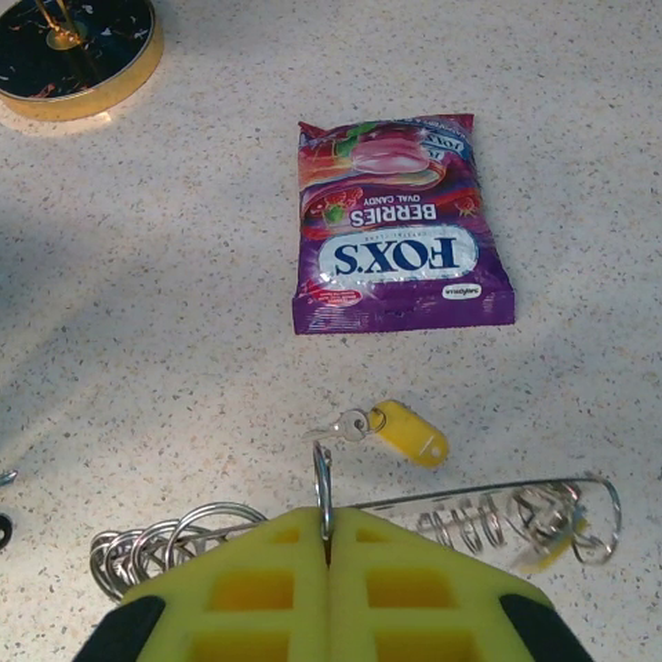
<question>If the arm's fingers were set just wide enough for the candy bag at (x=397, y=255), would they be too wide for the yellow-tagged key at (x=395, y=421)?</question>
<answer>Yes.</answer>
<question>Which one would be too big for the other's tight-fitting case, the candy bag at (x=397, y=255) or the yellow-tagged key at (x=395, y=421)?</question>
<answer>The candy bag.</answer>
